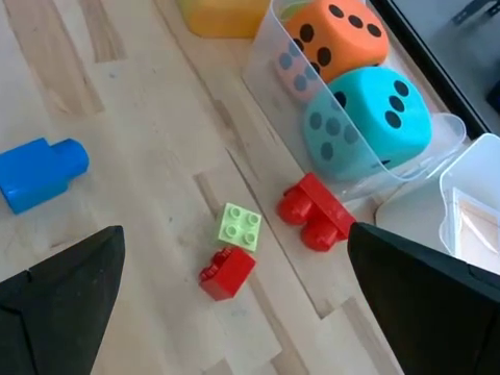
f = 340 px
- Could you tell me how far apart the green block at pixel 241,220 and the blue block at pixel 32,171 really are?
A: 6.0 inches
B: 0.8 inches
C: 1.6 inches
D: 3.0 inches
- A
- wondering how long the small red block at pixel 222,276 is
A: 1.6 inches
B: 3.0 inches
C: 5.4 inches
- A
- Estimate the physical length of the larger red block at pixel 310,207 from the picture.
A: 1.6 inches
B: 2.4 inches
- B
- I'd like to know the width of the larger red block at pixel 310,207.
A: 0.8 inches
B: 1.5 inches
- B
